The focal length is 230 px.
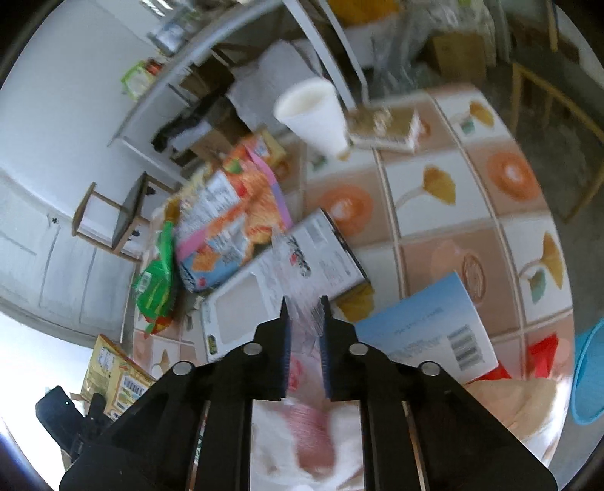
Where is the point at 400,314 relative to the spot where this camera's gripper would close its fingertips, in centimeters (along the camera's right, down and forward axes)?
(5.6, 0.4, 0.1)

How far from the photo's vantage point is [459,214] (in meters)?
0.18

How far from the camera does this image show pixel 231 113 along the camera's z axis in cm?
107.5

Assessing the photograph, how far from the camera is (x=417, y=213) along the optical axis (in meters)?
0.20

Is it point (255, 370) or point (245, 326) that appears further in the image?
point (245, 326)

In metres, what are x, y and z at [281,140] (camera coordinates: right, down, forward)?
(-0.043, -0.179, 0.356)

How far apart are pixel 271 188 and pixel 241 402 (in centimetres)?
23.1

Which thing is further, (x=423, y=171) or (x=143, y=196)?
(x=143, y=196)

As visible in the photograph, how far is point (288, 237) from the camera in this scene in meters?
0.23

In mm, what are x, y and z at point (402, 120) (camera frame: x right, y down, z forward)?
(112, -150, 227)

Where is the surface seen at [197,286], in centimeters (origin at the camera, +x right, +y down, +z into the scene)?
(-14.0, 4.8, 27.0)

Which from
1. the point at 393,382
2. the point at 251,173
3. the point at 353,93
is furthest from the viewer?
the point at 353,93

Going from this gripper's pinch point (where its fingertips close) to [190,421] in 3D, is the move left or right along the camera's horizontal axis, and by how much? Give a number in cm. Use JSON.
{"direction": "left", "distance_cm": 3.4}

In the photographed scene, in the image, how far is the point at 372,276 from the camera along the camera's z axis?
0.667ft

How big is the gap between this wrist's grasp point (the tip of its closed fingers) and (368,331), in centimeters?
4.0

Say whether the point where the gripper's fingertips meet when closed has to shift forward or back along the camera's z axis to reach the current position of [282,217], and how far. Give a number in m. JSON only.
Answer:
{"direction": "forward", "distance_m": 0.115}

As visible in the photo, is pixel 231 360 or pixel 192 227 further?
pixel 192 227

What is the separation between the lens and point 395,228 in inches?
8.26

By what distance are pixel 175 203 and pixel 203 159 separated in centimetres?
96.1

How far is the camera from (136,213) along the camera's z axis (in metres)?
0.93

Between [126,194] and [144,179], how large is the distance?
0.43 m

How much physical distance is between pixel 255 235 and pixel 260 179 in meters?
0.07

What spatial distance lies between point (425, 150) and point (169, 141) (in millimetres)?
1339

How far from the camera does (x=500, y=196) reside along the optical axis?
0.17m

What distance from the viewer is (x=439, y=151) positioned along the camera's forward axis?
21.6 cm

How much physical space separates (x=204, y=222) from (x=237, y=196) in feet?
0.19

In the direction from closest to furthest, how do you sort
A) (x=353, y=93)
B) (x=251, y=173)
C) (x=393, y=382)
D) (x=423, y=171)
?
(x=393, y=382) < (x=423, y=171) < (x=251, y=173) < (x=353, y=93)
